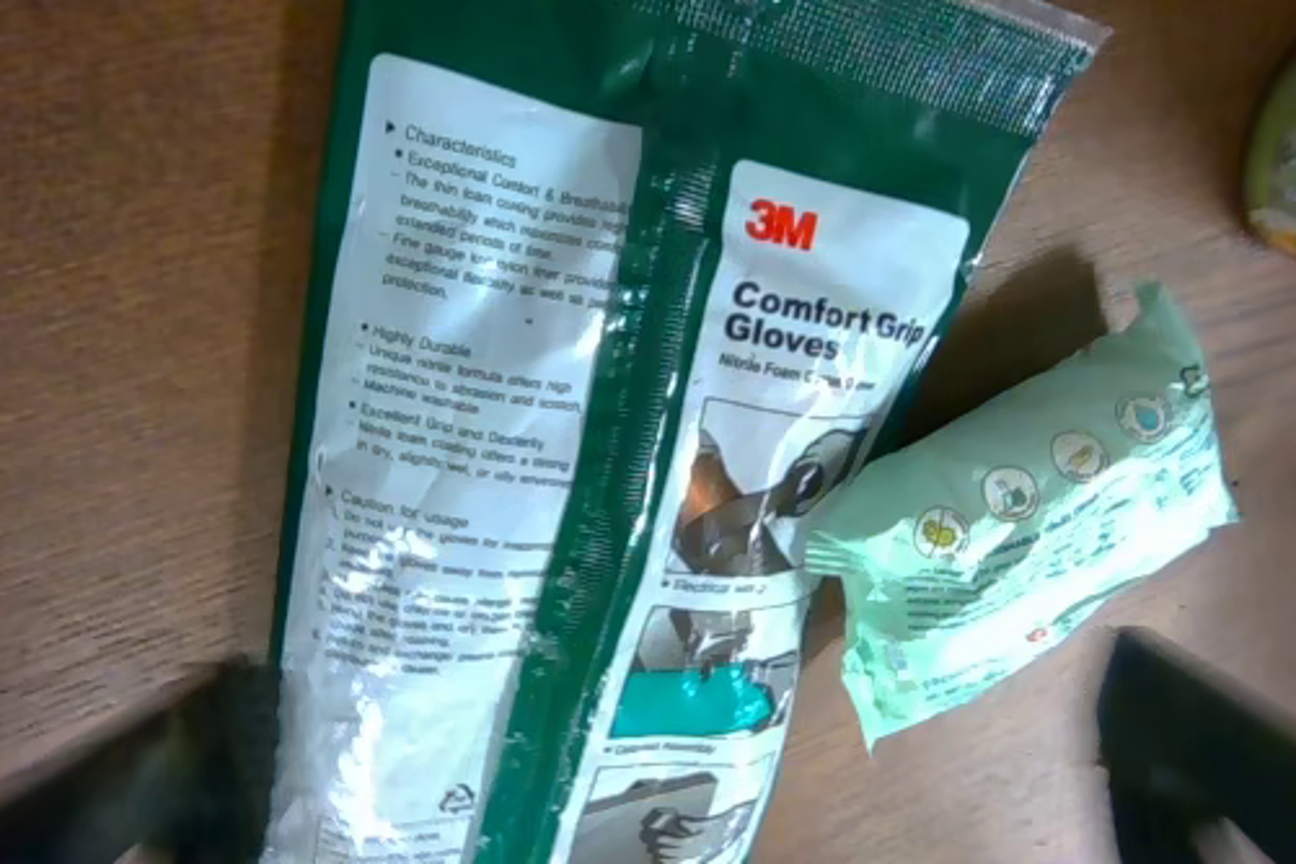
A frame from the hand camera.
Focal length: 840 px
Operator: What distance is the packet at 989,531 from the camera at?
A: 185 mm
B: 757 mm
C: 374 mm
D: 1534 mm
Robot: A
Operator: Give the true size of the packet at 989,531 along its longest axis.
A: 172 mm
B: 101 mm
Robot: B
